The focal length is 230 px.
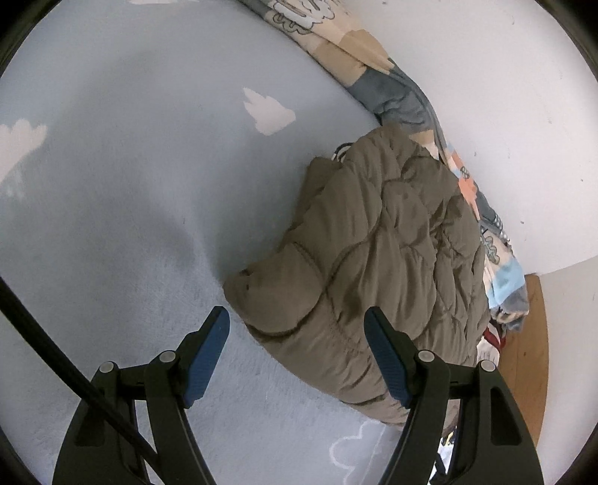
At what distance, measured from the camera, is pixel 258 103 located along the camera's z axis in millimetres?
238

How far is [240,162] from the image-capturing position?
20.3cm

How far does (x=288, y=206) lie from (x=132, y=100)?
0.20 metres

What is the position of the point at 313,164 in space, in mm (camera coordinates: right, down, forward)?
(18, -98, 255)

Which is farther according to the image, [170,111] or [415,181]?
[415,181]

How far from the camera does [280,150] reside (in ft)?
0.79

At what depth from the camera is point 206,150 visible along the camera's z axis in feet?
0.60

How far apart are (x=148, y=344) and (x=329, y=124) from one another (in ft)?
1.20

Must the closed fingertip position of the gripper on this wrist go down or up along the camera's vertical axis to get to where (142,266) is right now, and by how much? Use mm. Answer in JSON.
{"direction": "up", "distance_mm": 23}

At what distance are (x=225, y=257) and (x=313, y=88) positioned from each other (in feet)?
1.12

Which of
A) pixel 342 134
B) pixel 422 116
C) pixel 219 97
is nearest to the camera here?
pixel 219 97

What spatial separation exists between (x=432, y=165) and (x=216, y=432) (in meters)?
0.36

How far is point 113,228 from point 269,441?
8.27 inches

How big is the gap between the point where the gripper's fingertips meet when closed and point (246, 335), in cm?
6.0

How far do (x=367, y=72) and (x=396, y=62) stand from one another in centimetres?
49.5

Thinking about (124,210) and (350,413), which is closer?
(124,210)

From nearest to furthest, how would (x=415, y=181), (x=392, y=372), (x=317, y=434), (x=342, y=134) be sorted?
(x=392, y=372) → (x=317, y=434) → (x=415, y=181) → (x=342, y=134)

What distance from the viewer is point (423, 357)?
0.222 ft

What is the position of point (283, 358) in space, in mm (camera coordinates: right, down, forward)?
(-9, 68, 133)

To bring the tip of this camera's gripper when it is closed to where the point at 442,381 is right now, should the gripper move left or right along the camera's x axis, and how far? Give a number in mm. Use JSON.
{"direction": "right", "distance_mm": 47}

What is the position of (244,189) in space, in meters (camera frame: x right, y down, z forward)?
(-0.047, -0.053, 0.199)

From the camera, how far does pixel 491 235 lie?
1.876 feet

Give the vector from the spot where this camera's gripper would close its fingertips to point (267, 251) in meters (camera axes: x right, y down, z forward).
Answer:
(-0.025, -0.033, 0.067)

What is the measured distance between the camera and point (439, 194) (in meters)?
0.24

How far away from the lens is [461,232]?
242 millimetres

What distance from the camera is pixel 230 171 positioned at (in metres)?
0.19
